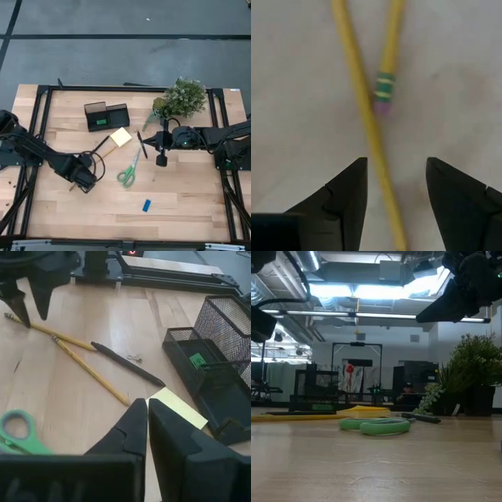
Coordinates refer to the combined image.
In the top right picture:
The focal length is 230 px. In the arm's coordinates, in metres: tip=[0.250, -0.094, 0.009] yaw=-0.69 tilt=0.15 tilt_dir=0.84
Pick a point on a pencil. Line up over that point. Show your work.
Pencil: pixel (367, 119)
Spot straight below the gripper: (388, 155)
Gap right in the picture ≈ -0.011 m
Gap up in the picture ≈ 0.021 m
Picture right, in the arm's axes = (cos(yaw), sin(yaw)) = (cos(-0.69), sin(-0.69)) = (0.771, -0.637)
Picture up, in the arm's axes = (-sin(yaw), cos(yaw)) = (0.637, 0.771)
Move = gap right · picture right + gap up · picture up = -0.011 · (0.771, -0.637) + 0.021 · (0.637, 0.771) = (0.005, 0.023) m
New position = tip + move = (0.250, -0.094) + (0.005, 0.023) = (0.255, -0.071) m
Distance to move = √(0.005² + 0.023²) = 0.024 m
Lined up before the move (within 0.02 m)? 0.024 ≥ 0.02, so no
